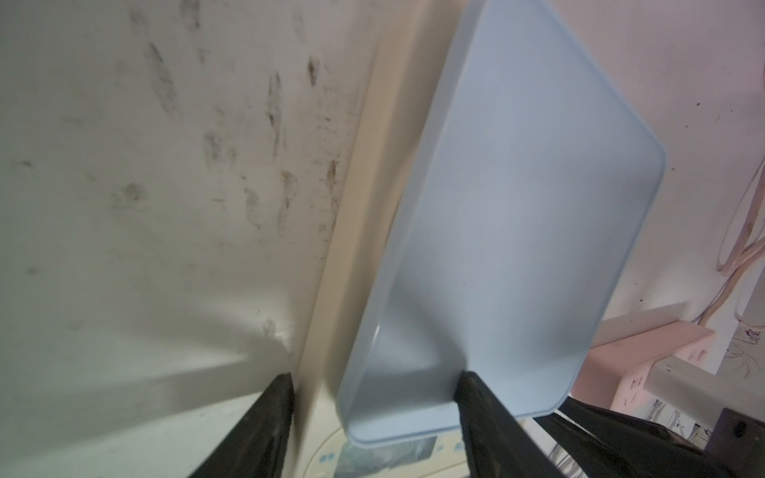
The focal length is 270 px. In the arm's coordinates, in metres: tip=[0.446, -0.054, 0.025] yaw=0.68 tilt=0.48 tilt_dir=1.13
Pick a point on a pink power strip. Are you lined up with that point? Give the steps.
Pink power strip: at (609, 384)
Spot straight below the gripper: (378, 387)
Gap right in the picture ≈ 0.184 m
Gap up in the picture ≈ -0.073 m
Picture right, in the arm's axes = (cos(yaw), sin(yaw)) = (cos(0.68), sin(0.68)) = (0.778, 0.629)
Picture up, in the arm's axes = (-sin(yaw), cos(yaw)) = (-0.629, 0.778)
Move = gap right * picture right + gap up * picture up = 0.184 * (0.778, 0.629) + (-0.073) * (-0.629, 0.778) = (0.189, 0.059) m
New position = tip + move = (0.446, -0.054) + (0.189, 0.059) = (0.635, 0.005) m
Distance to move = sqrt(0.189^2 + 0.059^2) = 0.198 m
Lined up (within 0.02 m)? 0.198 >= 0.02, so no
